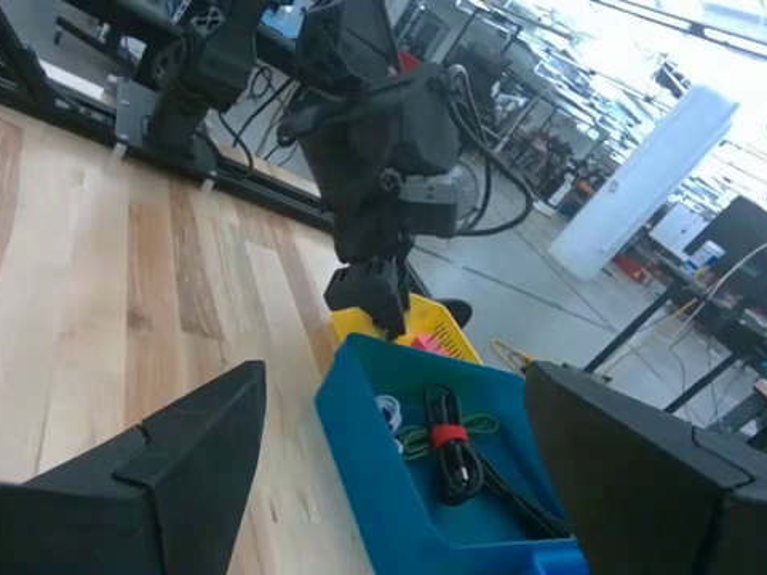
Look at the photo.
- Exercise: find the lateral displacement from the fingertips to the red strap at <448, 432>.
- My estimate is 7.6cm right.
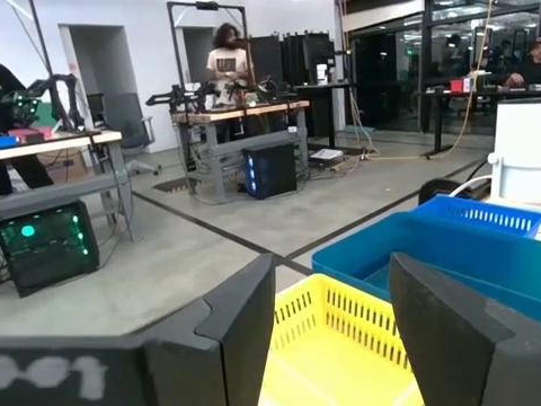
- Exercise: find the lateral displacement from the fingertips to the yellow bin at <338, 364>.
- My estimate is 2.1cm right.
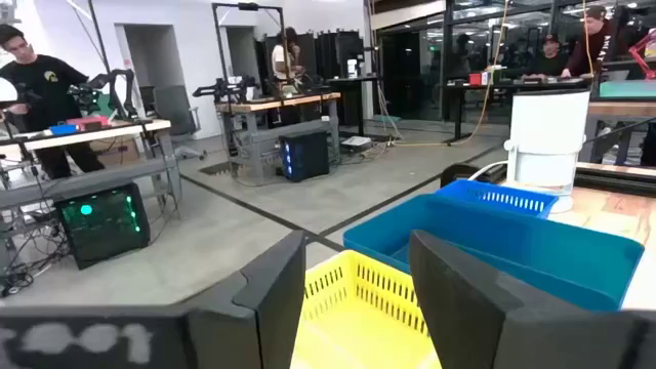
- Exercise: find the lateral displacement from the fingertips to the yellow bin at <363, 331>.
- My estimate is 2.1cm right.
